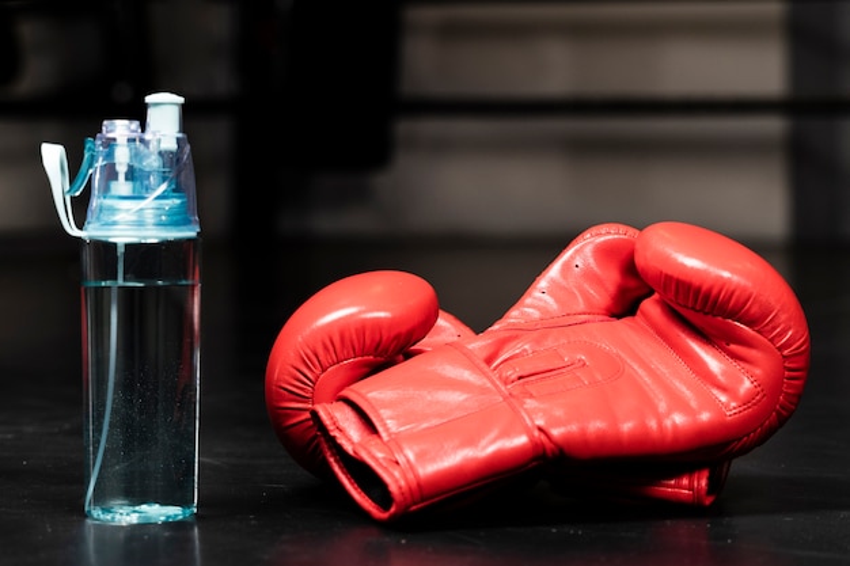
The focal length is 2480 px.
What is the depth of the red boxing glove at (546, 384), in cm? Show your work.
Opposite edges: (312, 409), (805, 384)
Actual size ≈ 29.7 cm
Size in pixels = √((805 - 312)² + (409 - 384)²) = 494 px
Distance = focal length × actual size / size in pixels = 2480 × 29.7 / 494 = 149.1 cm
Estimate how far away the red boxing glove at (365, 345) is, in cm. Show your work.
Opposite edges: (275, 431), (426, 280)
Actual size ≈ 13.1 cm
Size in pixels = √((426 - 275)² + (431 - 280)²) = 214 px
Distance = focal length × actual size / size in pixels = 2480 × 13.1 / 214 = 151.8 cm
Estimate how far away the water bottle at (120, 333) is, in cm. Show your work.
Opposite edges: (111, 118), (160, 523)
Actual size ≈ 24.2 cm
Size in pixels = √((160 - 111)² + (523 - 118)²) = 408 px
Distance = focal length × actual size / size in pixels = 2480 × 24.2 / 408 = 147.1 cm
